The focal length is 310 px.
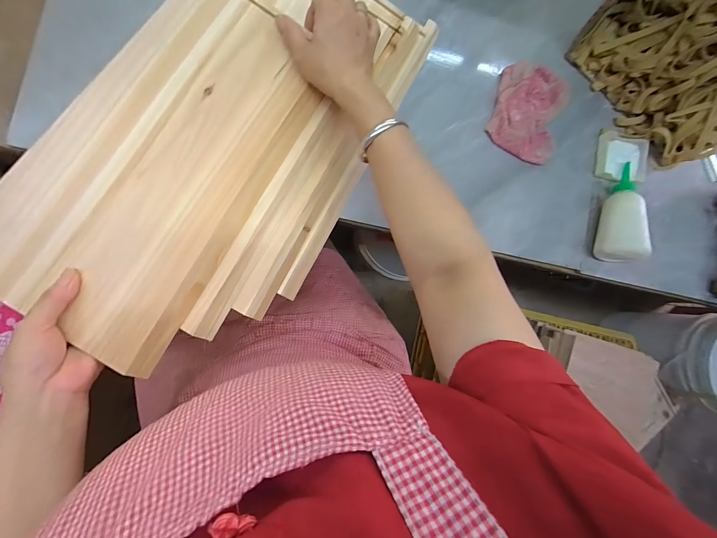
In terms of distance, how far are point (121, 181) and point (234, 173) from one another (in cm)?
11.8

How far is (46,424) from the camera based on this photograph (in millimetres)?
279

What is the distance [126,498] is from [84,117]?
0.367 metres

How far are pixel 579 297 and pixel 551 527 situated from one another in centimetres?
118.9

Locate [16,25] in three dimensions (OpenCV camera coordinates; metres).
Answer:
(-0.446, -0.318, 0.401)

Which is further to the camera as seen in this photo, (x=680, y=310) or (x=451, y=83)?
(x=680, y=310)

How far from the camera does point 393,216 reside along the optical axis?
1.051 ft

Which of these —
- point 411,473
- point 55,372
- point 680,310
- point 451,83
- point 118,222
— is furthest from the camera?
point 680,310

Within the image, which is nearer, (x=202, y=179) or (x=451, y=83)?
(x=202, y=179)

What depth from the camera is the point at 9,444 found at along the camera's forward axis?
26.5cm

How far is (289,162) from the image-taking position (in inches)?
14.66

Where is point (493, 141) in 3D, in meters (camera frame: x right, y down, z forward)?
(0.203, -0.192, 0.462)

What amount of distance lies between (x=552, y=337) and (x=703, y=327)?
2.615 feet

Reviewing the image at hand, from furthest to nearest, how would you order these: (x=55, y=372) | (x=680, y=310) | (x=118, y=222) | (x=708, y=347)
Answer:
(x=680, y=310), (x=708, y=347), (x=118, y=222), (x=55, y=372)

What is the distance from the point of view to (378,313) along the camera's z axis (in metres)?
0.554

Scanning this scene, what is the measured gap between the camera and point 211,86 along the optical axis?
0.349 meters

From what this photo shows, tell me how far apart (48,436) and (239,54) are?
432mm

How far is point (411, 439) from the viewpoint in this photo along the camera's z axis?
16.5cm

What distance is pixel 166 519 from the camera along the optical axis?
161 millimetres

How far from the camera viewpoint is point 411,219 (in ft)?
0.992

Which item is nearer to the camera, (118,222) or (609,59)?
(118,222)

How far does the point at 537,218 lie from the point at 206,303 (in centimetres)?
48.2

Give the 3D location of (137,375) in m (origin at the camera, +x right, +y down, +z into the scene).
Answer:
(-0.235, 0.113, 0.326)
